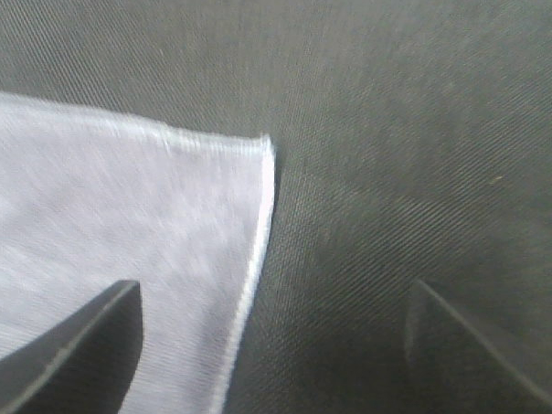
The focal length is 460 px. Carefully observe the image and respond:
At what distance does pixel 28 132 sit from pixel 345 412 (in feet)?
0.537

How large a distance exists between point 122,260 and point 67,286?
0.021m

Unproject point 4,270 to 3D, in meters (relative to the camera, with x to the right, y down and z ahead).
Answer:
(-0.099, 0.023, 0.169)

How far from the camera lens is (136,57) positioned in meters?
0.208

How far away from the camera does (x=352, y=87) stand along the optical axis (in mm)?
213

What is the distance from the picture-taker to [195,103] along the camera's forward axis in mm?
202

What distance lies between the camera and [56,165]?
0.185m

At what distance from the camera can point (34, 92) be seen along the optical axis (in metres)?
0.196

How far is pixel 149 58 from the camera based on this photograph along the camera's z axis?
208mm

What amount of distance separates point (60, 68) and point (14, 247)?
0.269 feet

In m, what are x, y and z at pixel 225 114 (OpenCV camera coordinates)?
(-0.022, -0.041, 0.201)

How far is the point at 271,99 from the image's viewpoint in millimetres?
207

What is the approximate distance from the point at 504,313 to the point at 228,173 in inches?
4.81

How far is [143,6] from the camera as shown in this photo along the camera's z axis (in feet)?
0.719

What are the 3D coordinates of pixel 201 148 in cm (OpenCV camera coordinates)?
(-3.2, -2.5, 19.4)

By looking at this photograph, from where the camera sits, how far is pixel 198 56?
211mm

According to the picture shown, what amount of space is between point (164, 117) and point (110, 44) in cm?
4.7

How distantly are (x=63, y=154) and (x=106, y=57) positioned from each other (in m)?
0.052
